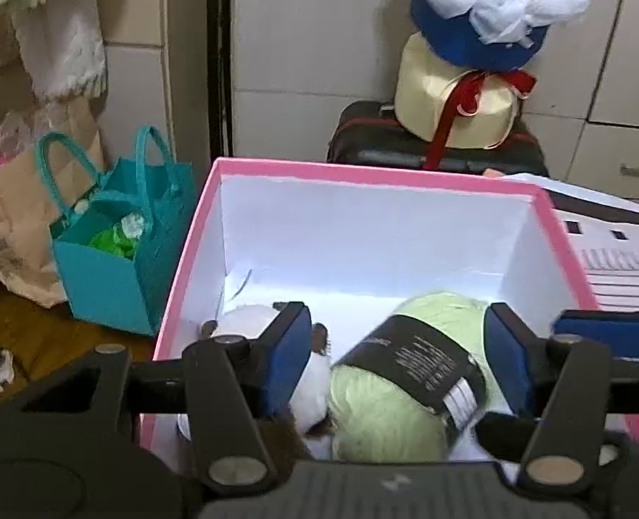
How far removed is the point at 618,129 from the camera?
0.98 meters

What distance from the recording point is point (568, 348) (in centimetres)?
10.3

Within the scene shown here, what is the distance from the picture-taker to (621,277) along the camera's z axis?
1.363 feet

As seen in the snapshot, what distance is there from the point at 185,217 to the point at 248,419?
1.04 m

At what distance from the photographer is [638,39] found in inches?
33.23

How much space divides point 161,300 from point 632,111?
3.310 ft

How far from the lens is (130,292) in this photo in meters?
0.89

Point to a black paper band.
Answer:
[413, 359]

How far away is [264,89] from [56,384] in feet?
3.10

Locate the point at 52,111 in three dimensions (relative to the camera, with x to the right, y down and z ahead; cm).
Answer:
(-53.1, -26.7, 94.0)

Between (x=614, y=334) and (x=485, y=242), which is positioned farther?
(x=485, y=242)

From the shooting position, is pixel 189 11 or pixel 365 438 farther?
pixel 189 11

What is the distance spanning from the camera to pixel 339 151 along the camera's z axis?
83.9cm

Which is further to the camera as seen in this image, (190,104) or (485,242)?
(190,104)

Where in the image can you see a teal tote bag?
(119, 248)

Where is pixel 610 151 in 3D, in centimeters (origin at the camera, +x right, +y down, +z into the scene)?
(61.9, -22.0, 102.1)

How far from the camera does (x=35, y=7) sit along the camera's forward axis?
0.84 meters

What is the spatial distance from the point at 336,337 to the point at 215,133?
83.2 cm

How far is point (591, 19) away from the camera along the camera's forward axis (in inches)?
32.71
